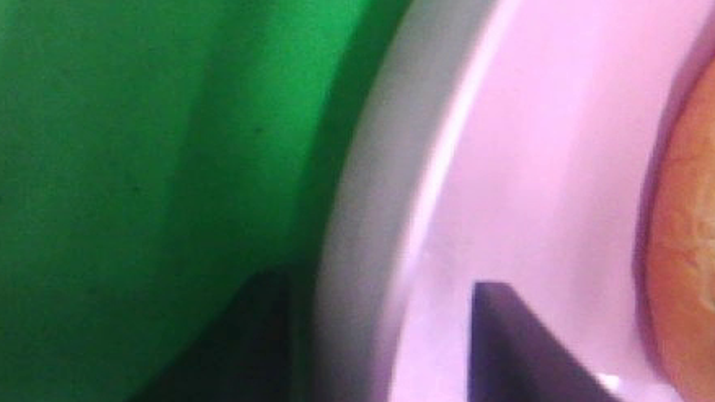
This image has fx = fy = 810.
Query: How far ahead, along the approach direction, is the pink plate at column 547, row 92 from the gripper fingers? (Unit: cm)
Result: 3 cm
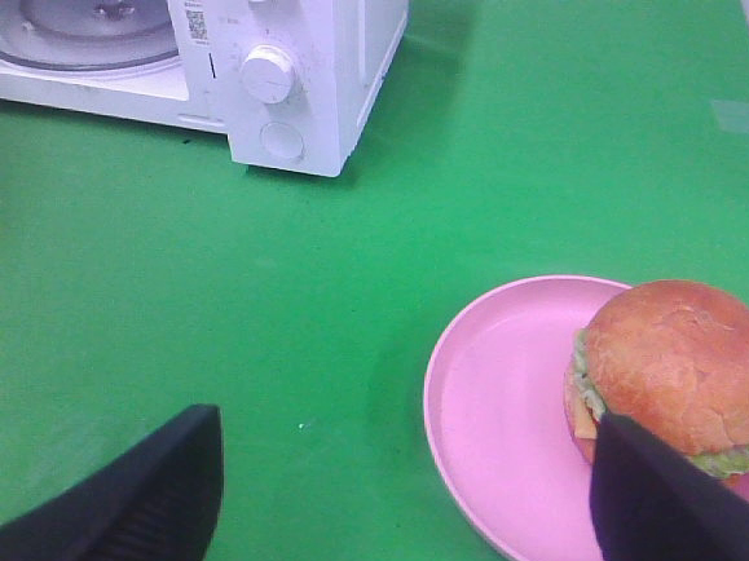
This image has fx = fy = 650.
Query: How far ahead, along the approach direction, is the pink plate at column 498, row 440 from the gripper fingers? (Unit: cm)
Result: 22 cm
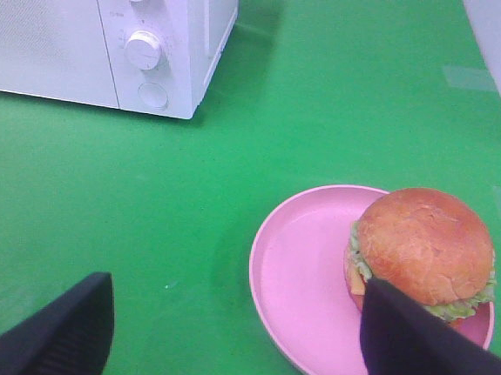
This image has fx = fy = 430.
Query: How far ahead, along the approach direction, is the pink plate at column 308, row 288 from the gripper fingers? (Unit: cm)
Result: 23 cm
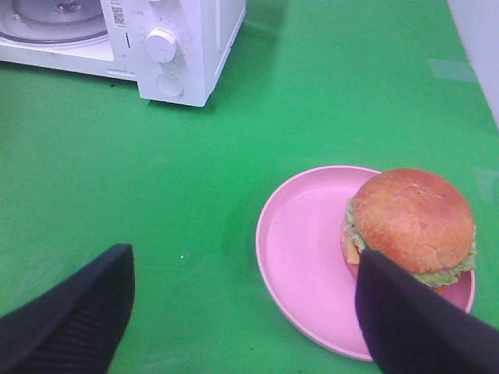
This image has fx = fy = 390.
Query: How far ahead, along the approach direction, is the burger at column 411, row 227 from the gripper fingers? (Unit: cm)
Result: 15 cm
